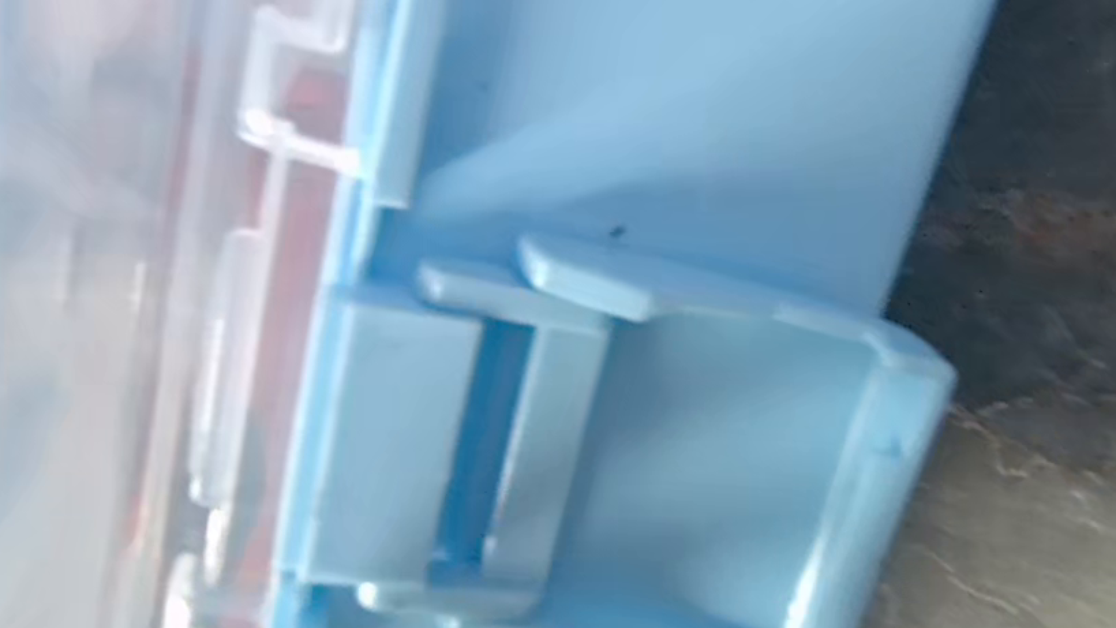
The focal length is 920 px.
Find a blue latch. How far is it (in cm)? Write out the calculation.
Position in the image: (622, 448)
Edges: (323, 385), (890, 540)
Size in the image = √((890 - 323)² + (540 - 385)²) = 588 px
True size ≈ 6.4 cm
Distance = focal length · true size / size in the image = 920 · 6.4 / 588 = 10.0 cm
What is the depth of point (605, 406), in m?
0.10
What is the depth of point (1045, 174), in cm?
14.0
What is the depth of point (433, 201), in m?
0.09
